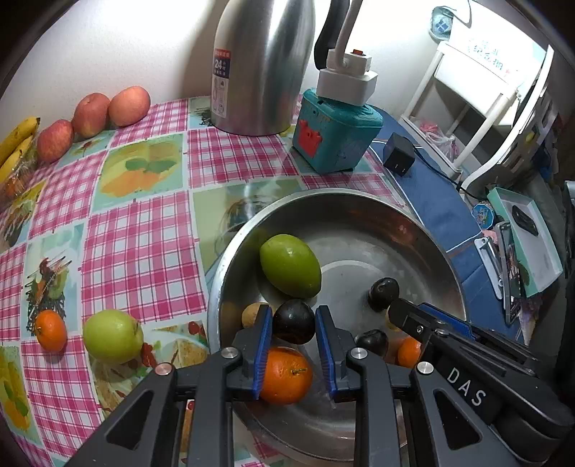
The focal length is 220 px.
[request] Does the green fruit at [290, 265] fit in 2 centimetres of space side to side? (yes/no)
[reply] No.
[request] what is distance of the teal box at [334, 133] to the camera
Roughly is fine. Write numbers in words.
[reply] Twenty centimetres.
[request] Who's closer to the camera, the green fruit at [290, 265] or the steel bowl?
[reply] The green fruit.
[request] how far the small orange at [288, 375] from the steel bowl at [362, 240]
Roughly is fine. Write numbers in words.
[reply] Fifteen centimetres.
